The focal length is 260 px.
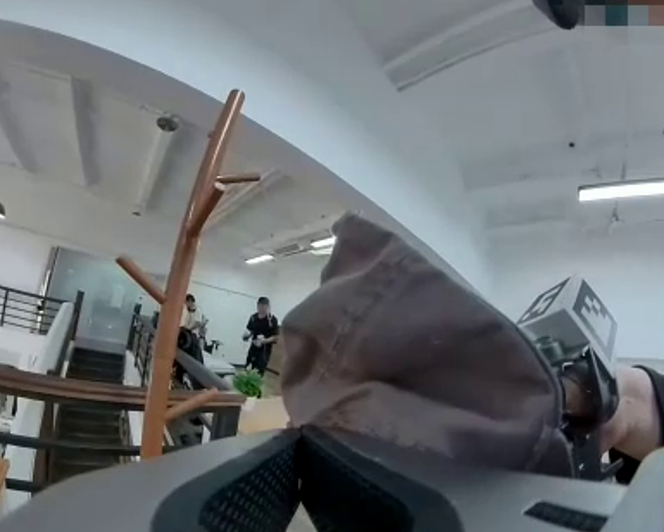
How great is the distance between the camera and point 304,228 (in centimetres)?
511.9

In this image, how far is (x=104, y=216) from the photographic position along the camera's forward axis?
15.184 ft

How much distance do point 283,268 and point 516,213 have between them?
16.936 feet

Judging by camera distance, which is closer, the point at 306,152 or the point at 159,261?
the point at 306,152

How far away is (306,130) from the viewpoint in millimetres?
1296

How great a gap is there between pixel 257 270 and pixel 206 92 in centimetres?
570.4

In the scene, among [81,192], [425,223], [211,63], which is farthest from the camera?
[81,192]

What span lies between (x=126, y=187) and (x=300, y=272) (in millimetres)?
4532

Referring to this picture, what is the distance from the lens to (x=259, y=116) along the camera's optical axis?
3.552 feet

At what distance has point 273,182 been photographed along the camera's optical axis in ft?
12.824

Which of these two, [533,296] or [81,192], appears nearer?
[533,296]

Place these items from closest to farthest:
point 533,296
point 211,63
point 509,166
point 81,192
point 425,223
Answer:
point 211,63 < point 425,223 < point 509,166 < point 533,296 < point 81,192

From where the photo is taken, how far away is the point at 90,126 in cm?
278.5

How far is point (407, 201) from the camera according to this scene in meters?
1.988

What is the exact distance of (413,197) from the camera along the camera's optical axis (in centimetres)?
207.3

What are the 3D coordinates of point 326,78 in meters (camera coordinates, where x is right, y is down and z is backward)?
(-0.009, -1.217, -1.536)

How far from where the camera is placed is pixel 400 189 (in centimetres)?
194.4

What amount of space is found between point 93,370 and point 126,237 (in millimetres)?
3096

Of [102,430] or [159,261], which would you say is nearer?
[102,430]

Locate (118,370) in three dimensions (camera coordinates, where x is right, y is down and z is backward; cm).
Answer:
(-457.1, 215.1, -420.2)

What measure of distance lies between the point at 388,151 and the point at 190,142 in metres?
2.834

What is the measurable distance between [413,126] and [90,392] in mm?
2818

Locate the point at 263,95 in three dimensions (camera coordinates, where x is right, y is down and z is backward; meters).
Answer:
(-0.310, -0.826, -1.131)
